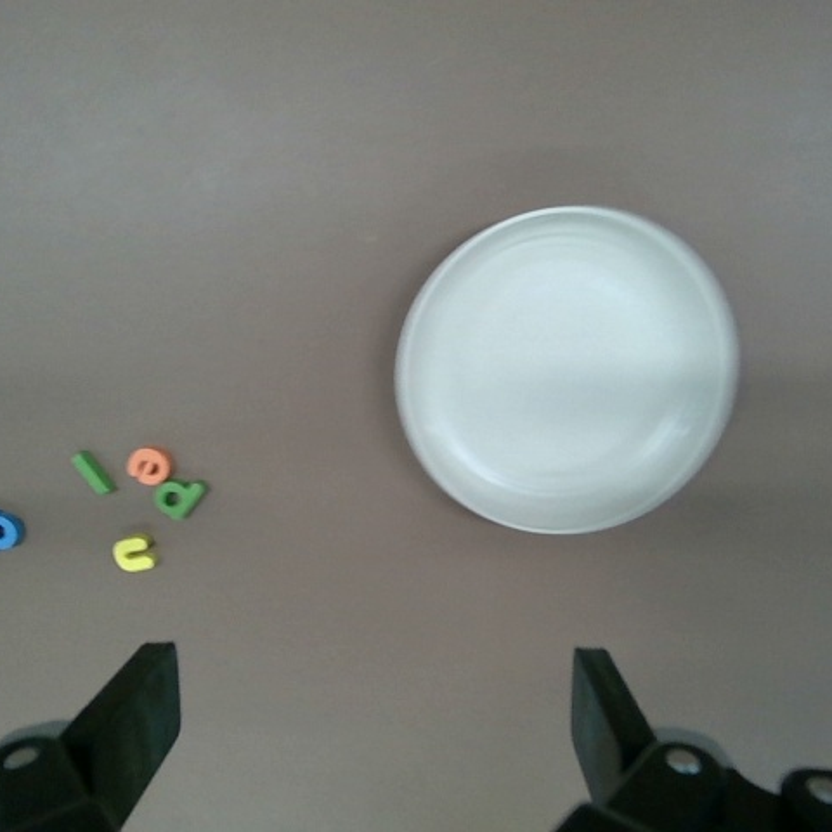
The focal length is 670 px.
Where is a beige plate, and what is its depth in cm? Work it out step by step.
Position in the image: (567, 370)
Opposite edges: (394, 370), (739, 370)
Span in pixels = 739 - 394 = 345 px
Actual span ≈ 20.7 cm
Distance from the camera = focal length · actual span / span in pixels = 670 · 20.7 / 345 = 40.2 cm
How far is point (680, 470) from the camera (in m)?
0.42
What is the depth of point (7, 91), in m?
0.40
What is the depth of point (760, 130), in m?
0.39
